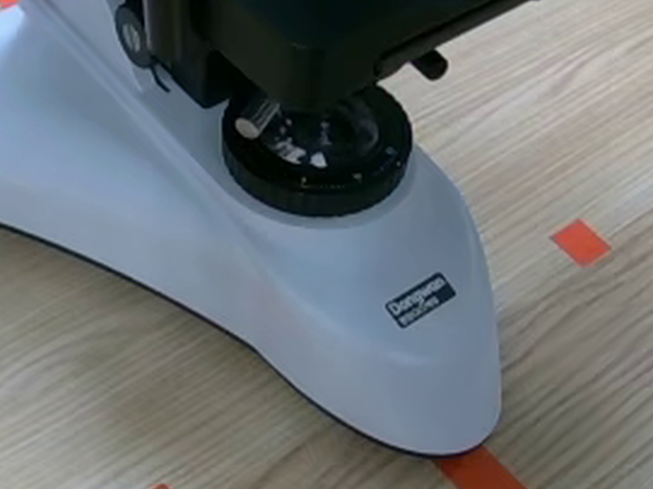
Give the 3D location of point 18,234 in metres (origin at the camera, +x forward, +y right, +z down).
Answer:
(0.391, -0.130, -0.004)

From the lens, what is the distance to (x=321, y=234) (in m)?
0.313

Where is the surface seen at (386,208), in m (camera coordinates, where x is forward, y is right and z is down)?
(0.323, 0.019, -0.012)

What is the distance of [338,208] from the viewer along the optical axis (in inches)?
12.33

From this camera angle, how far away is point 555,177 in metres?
0.444

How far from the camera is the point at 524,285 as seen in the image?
39.9cm

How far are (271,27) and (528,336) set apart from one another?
0.218m

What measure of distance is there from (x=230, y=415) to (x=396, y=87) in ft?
0.663

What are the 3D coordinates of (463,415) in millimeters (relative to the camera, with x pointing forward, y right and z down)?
(323, 46, 58)

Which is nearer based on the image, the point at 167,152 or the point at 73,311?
the point at 167,152

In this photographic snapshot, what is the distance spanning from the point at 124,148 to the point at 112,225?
0.029 meters

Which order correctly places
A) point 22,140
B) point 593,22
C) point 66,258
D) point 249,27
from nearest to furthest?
point 249,27, point 22,140, point 66,258, point 593,22

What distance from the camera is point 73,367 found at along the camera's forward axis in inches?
13.86

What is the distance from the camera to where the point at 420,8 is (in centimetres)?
21.1

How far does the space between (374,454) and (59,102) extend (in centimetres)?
17.9

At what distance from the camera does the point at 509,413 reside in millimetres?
358

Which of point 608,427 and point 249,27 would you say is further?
point 608,427

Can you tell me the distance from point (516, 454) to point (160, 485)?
0.129 m

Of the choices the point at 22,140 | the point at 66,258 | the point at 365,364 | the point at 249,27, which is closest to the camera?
the point at 249,27

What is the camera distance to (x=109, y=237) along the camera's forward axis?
0.351 metres

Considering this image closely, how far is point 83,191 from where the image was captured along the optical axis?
0.346 meters

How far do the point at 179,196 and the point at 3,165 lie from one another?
0.077 m

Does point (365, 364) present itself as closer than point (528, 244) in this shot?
Yes
